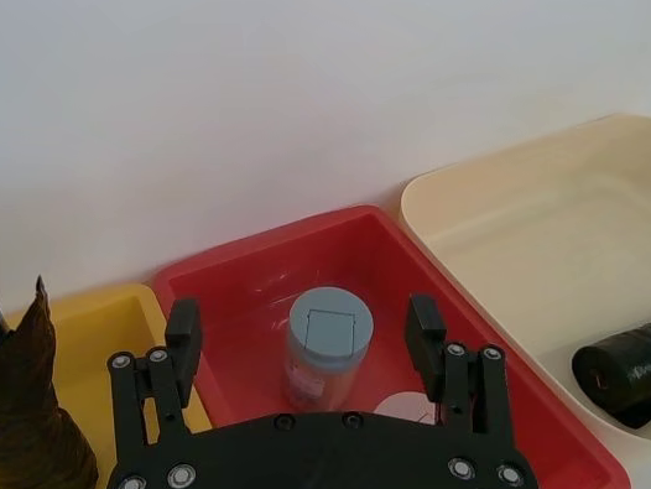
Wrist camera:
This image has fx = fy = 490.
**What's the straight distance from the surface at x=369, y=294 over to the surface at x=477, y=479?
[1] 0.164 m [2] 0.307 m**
2

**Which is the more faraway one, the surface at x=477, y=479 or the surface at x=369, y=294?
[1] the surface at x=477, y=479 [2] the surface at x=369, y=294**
2

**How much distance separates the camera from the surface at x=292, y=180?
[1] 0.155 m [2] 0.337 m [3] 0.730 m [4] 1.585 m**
2

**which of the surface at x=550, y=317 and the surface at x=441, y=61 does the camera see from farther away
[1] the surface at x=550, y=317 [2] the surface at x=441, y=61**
1

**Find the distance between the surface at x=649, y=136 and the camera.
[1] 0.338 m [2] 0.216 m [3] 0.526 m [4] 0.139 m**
3

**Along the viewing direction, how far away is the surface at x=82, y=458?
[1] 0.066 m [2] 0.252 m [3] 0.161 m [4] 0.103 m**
2

